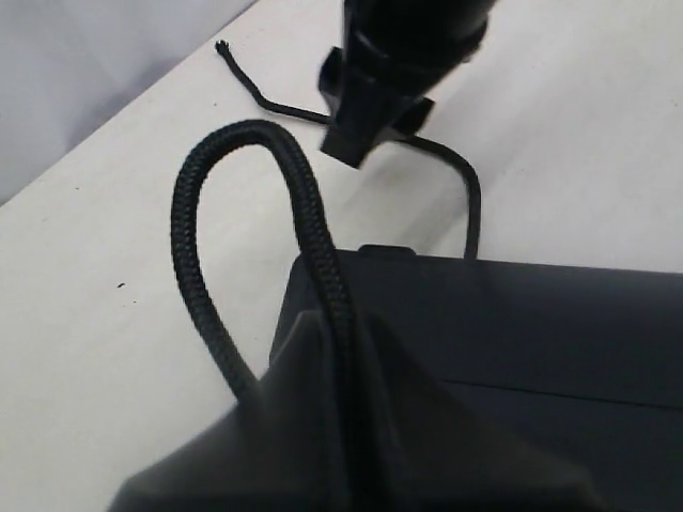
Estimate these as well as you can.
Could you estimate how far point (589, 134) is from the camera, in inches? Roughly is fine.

The range from the camera to point (589, 134) is 14 in.

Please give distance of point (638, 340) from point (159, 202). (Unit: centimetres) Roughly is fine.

The 3D distance between point (638, 340) and point (159, 202) comes to 32 cm.

